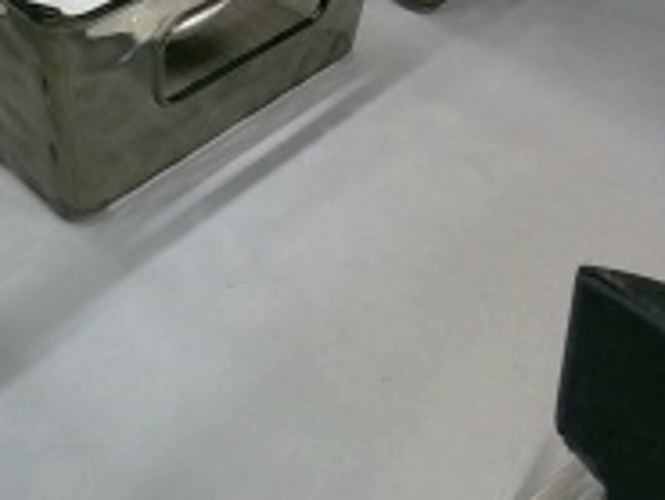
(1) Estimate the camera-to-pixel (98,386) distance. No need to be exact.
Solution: 0.21 m
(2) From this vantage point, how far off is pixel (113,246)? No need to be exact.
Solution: 0.24 m
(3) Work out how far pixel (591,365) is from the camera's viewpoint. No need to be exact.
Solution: 0.10 m
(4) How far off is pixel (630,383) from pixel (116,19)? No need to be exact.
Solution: 0.16 m
